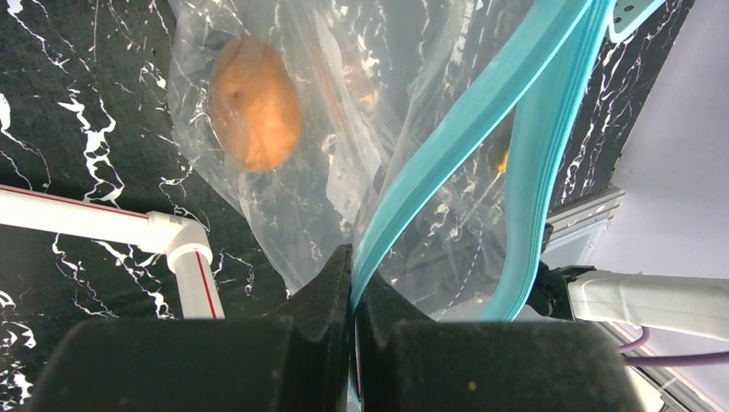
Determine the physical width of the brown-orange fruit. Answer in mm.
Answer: approximately 69 mm
